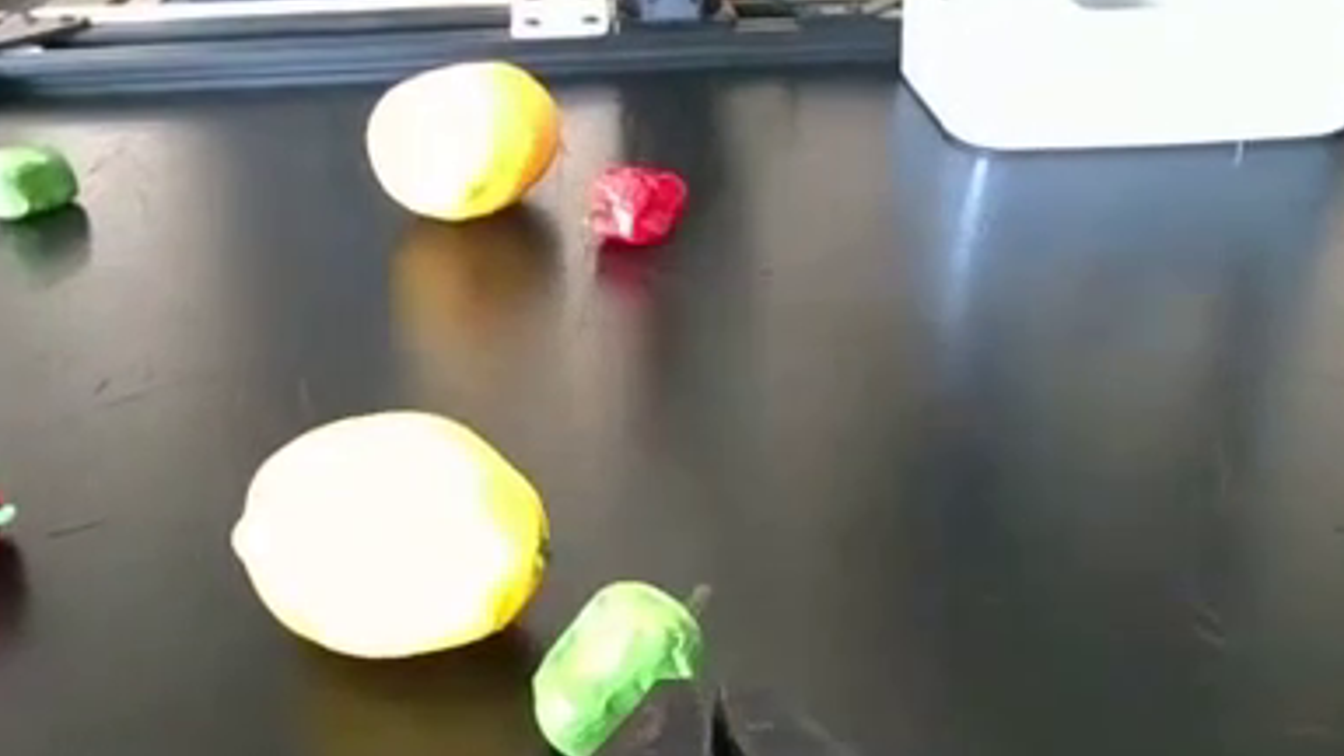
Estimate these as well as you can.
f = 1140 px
required jaw opening for the yellow plastic lemon located at (390, 533): 7cm
